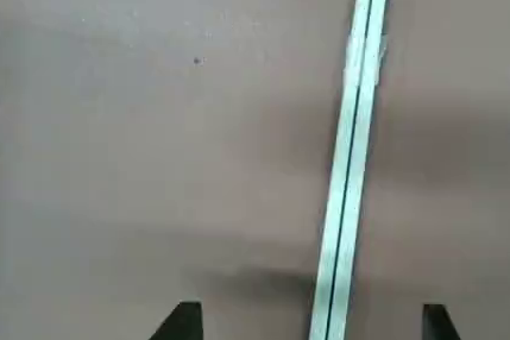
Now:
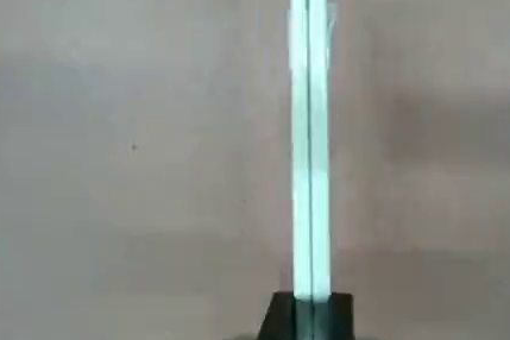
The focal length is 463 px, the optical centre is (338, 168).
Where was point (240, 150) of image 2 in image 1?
[332, 77]
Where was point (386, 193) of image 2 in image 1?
[499, 145]
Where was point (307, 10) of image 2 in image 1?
moved
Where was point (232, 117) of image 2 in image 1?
[327, 35]
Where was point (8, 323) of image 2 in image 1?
[23, 265]
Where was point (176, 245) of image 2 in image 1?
[239, 186]
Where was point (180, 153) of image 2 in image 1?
[258, 74]
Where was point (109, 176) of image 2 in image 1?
[168, 94]
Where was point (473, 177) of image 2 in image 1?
out of view
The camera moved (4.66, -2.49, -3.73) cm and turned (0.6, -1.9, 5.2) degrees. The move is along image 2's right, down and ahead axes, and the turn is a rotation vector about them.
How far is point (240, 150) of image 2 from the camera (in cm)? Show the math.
In image 1: (332, 77)
Lens distortion: small
With the camera's turn undone = (332, 77) rotated by (-0.6, 1.9, -5.2) degrees = (339, 82)
Shift in x = 339 − 240 = 99 px
Pixels from centre = 339 − 338 = 1 px
Depth = (focal length × move right − pixels from centre × move ahead) / shift = (463 × 4.66 − 1 × (-3.73)) / 99 = (2157.58 − (-3.73)) / 99 = 2161.31 / 99 = 21.8 cm
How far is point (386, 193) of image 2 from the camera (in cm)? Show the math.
In image 1: (499, 145)
Lens distortion: small
With the camera's turn undone = (499, 145) rotated by (-0.6, 1.9, -5.2) degrees = (514, 134)
Shift in x = 514 − 386 = 128 px
Pixels from centre = 514 − 338 = 176 px
Depth = (focal length × move right − pixels from centre × move ahead) / shift = (463 × 4.66 − 176 × (-3.73)) / 128 = (2157.58 − (-656.48)) / 128 = 2814.06 / 128 = 22.0 cm
